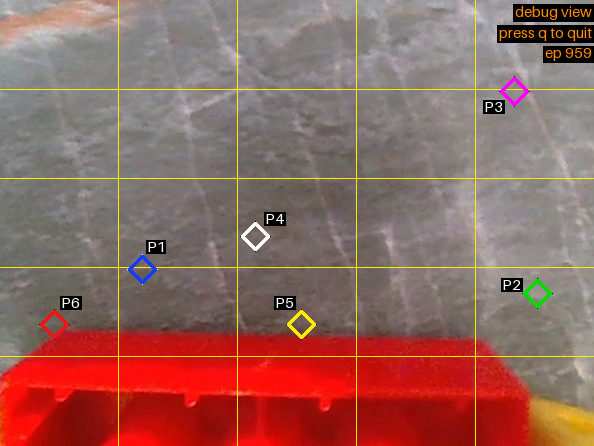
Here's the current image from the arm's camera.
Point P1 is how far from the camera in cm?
Around 9.4 cm.

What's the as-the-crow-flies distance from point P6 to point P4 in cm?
Around 3.5 cm.

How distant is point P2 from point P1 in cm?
Around 6.1 cm.

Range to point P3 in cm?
Around 8.9 cm.

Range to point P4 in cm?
Around 9.3 cm.

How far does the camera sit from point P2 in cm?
Around 9.3 cm.

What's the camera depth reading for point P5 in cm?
Around 9.4 cm.

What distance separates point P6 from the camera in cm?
Around 9.5 cm.

